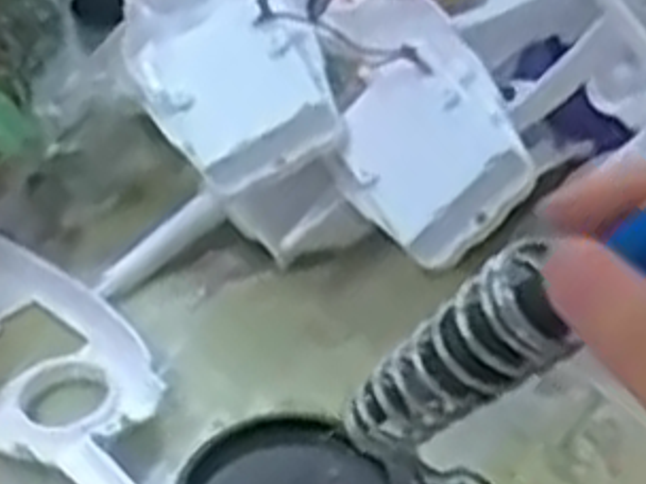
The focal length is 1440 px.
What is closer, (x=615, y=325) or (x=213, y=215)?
(x=615, y=325)

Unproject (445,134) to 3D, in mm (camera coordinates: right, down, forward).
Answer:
(39, -35, 463)

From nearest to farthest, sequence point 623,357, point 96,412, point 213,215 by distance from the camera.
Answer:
point 623,357
point 96,412
point 213,215

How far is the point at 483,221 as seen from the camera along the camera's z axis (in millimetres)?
457

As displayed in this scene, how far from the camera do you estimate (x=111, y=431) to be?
17.28 inches

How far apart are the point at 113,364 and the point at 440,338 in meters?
0.154

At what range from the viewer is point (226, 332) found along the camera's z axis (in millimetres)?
497

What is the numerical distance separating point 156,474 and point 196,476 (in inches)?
0.95

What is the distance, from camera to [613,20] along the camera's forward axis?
500mm

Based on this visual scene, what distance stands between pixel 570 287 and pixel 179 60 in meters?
0.244

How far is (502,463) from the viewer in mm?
442

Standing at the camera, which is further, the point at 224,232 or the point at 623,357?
the point at 224,232

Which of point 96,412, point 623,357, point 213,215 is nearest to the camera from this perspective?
point 623,357

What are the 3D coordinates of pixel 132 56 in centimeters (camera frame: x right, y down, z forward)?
(-6.9, -6.7, 53.3)

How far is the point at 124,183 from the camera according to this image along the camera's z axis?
553 mm

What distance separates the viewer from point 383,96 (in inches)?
18.82

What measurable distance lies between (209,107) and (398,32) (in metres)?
0.069

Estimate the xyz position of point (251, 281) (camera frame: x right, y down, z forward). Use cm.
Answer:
(-2.5, 1.4, 51.0)

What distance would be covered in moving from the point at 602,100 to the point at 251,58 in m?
0.124

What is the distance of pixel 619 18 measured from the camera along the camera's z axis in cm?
49.6

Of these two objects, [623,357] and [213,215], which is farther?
[213,215]

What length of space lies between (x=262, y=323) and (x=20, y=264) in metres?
0.087

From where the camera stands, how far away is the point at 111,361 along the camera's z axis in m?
0.470
